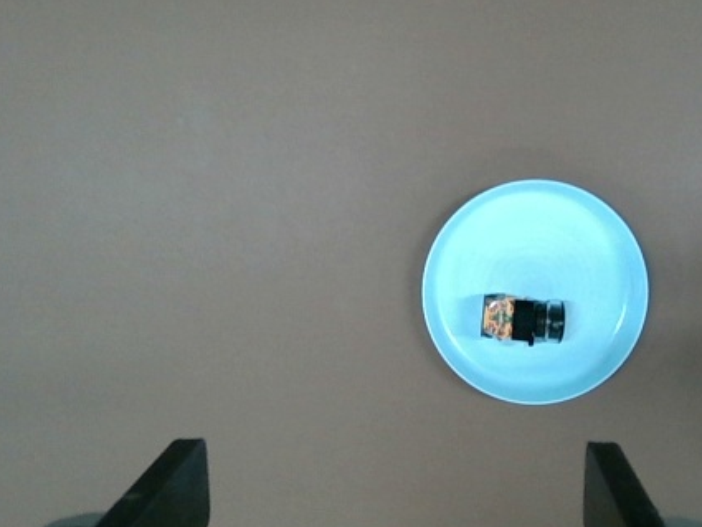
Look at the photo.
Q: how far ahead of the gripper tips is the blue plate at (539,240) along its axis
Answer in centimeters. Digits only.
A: 38
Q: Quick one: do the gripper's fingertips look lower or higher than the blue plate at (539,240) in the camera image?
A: lower
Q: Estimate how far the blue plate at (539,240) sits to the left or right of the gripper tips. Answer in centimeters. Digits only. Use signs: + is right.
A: 10
